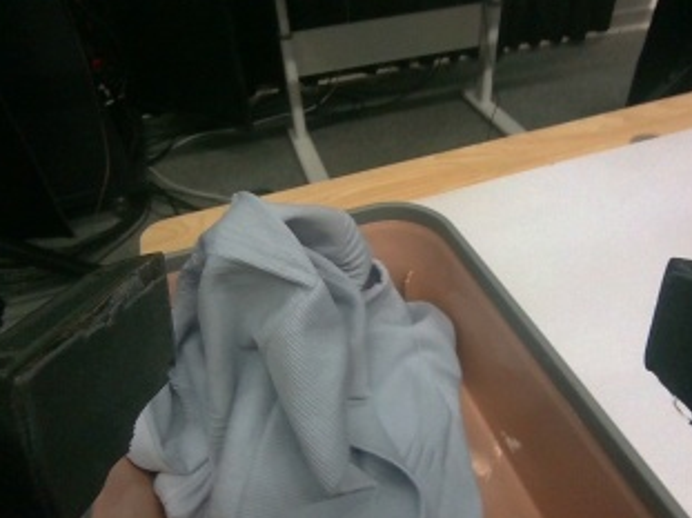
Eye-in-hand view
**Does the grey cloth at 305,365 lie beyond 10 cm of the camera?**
Yes.

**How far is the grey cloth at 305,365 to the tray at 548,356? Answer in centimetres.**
11

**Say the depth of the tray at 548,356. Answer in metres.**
0.21

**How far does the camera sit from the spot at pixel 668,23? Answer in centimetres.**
130

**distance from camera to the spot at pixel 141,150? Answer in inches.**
69

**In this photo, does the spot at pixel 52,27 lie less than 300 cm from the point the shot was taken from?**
Yes.

